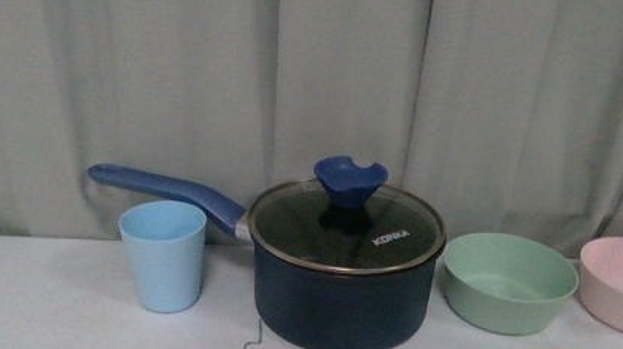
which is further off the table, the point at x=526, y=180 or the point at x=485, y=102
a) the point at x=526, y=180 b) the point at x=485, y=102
b)
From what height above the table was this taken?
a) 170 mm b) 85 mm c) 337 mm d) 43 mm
c)
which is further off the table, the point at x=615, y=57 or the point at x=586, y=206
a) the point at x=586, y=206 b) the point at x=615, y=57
b)
